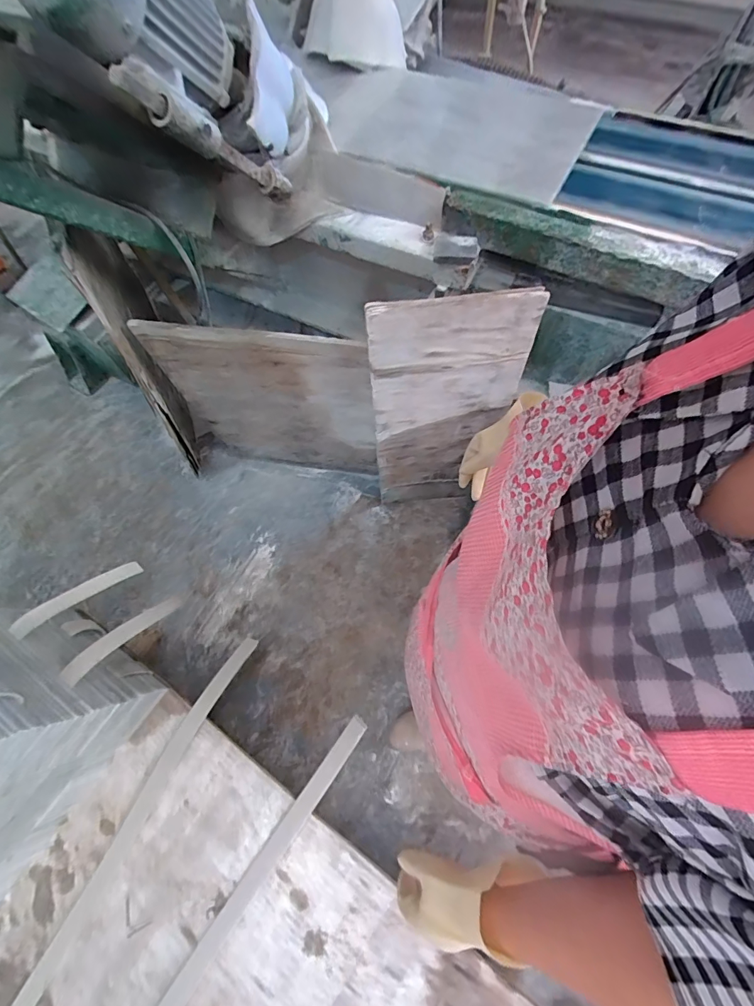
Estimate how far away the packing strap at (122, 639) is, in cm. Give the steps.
Opposite edges: (63, 682), (176, 598)
Actual size ≈ 27.4 cm
Apparent size = √((176 − 63)² + (682 − 598)²) = 141 px
Focal length ≈ 410 px
Depth = focal length × actual size / apparent size = 410 × 27.4 / 141 = 79.7 cm
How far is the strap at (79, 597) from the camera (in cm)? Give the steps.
Opposite edges: (10, 633), (137, 563)
Actual size ≈ 28.7 cm
Apparent size = √((137 − 10)² + (633 − 563)²) = 145 px
Depth = focal length × actual size / apparent size = 410 × 28.7 / 145 = 81.2 cm
